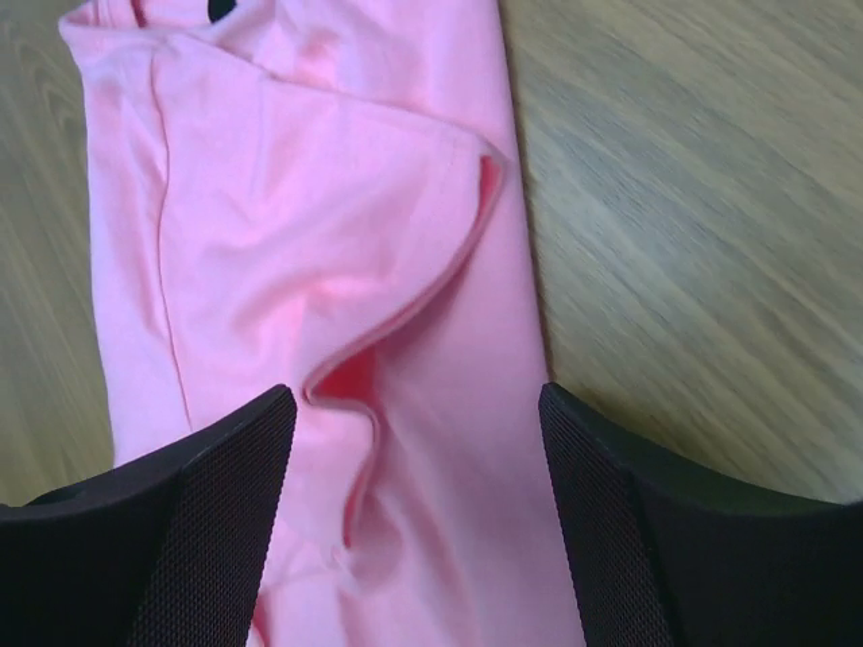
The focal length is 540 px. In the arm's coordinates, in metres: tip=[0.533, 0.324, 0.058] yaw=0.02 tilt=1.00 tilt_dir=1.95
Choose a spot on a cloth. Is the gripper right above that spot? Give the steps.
Cloth: at (306, 202)
Going straight down, the gripper lands at: (462, 388)
Offset right in the image: about -0.066 m
Offset up in the image: about 0.070 m
Image right, in the arm's axes = (cos(yaw), sin(yaw)) = (cos(0.02), sin(0.02)) = (1.000, 0.020)
Image up, in the arm's axes = (-sin(yaw), cos(yaw)) = (-0.020, 1.000)
Move = offset right * image right + offset up * image up = -0.066 * (1.000, 0.020) + 0.070 * (-0.020, 1.000) = (-0.067, 0.069) m
Goal = tip + move = (0.533, 0.324) + (-0.067, 0.069) = (0.466, 0.393) m
Length of the move = sqrt((-0.067)^2 + 0.069^2) = 0.096 m
Lined up (within 0.02 m)? 0.096 >= 0.02, so no
